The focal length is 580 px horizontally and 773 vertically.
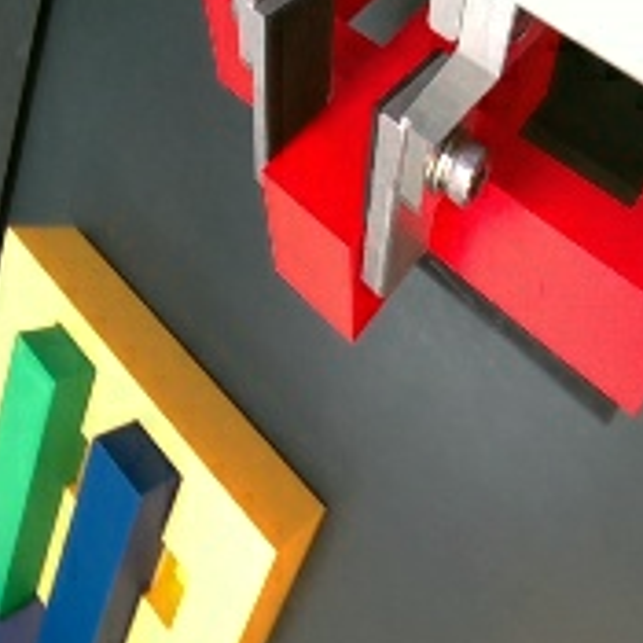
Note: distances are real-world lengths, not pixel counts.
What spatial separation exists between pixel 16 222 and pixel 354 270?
375 mm

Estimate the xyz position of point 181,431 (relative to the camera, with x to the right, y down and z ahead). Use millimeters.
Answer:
(-73, 43, 299)

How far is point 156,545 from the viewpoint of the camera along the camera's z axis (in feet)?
1.015

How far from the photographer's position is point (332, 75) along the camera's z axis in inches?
6.90

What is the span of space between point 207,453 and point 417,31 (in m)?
0.188

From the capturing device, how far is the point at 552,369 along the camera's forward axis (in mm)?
227

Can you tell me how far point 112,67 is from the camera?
371 mm

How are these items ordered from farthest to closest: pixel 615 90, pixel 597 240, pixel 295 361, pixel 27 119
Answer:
pixel 27 119 > pixel 295 361 > pixel 615 90 > pixel 597 240

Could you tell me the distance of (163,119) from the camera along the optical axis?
13.90 inches

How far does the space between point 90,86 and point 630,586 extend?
1.241ft

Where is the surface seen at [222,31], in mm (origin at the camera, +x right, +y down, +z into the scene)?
(-36, -79, 206)

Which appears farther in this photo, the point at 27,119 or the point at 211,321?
the point at 27,119

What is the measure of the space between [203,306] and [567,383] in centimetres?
21.0

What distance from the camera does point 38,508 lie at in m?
0.333

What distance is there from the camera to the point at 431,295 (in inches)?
11.08

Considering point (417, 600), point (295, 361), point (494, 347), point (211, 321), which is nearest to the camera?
point (494, 347)

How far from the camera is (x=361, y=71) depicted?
17.6cm

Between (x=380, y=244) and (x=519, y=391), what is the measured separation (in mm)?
155

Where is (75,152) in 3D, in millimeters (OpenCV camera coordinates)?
(-172, -89, 395)

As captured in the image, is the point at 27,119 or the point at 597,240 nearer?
the point at 597,240

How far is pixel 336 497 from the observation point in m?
0.316

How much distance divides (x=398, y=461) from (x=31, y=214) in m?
0.309
